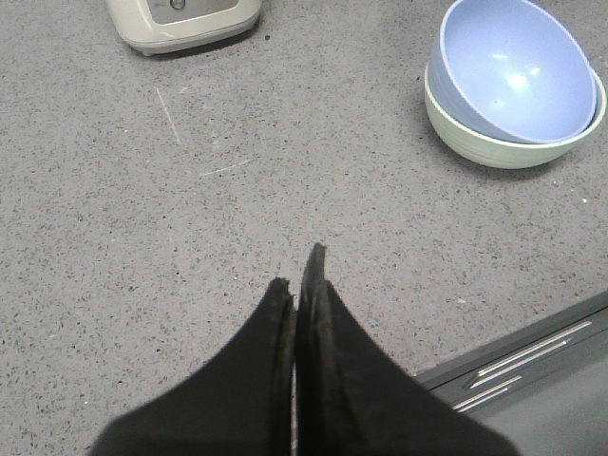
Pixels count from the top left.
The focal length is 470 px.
distance camera to point (190, 392) - 6 cm
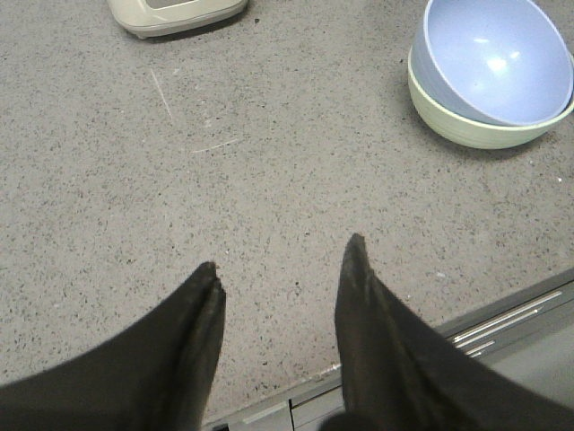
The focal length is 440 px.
distance camera to point (385, 143) - 39 cm
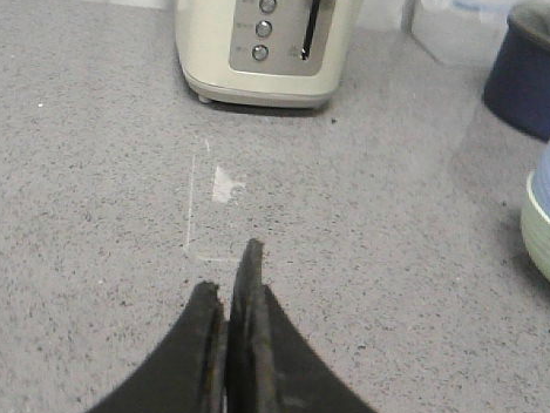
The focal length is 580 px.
distance camera to point (272, 288) - 35 cm
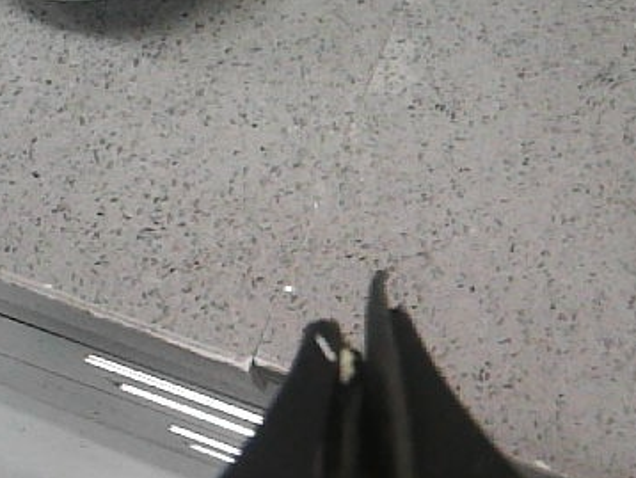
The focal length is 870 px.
distance camera to point (306, 22) - 33 cm
